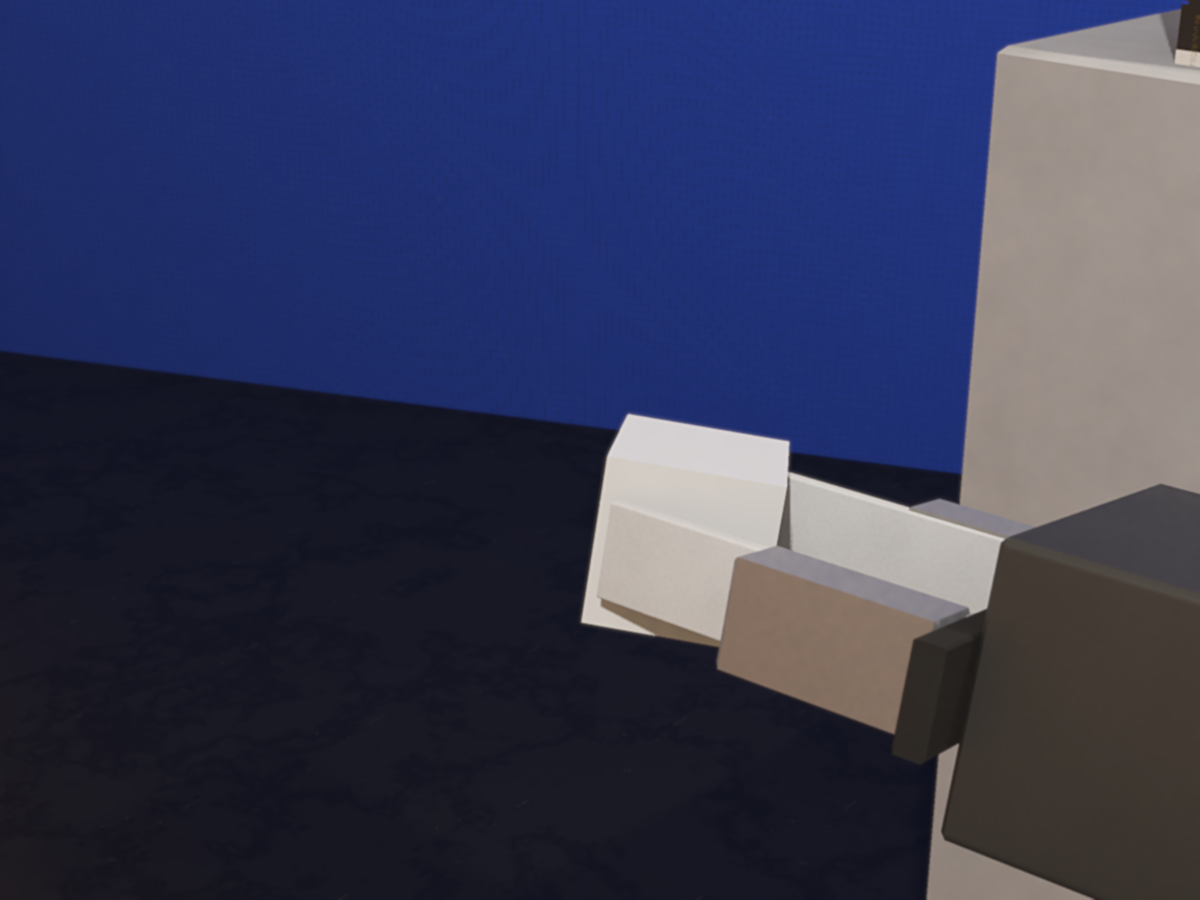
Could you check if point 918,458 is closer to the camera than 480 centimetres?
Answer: Yes
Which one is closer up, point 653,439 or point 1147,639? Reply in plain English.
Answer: Point 1147,639 is in front.
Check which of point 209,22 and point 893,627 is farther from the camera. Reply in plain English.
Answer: Point 209,22.
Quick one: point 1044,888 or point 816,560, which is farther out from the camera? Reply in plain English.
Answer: Farther: point 1044,888
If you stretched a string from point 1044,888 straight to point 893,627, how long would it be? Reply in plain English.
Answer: Estimated: 91.3 centimetres.
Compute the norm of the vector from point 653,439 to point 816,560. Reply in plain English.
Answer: Best guess: 5.9 centimetres.
